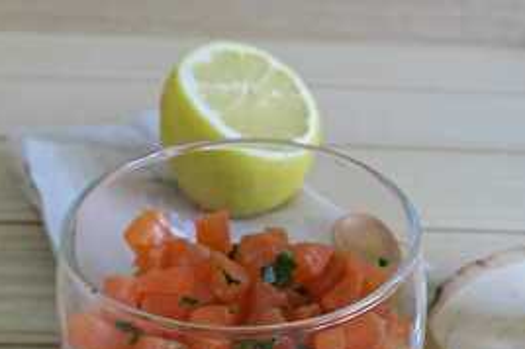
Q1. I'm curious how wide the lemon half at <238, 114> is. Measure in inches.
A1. 2.1 inches

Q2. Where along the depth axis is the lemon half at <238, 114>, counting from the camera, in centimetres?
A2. 41.9 centimetres

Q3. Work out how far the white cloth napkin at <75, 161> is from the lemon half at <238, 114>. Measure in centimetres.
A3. 5.4 centimetres

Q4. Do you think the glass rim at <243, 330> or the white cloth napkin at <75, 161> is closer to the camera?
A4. The glass rim

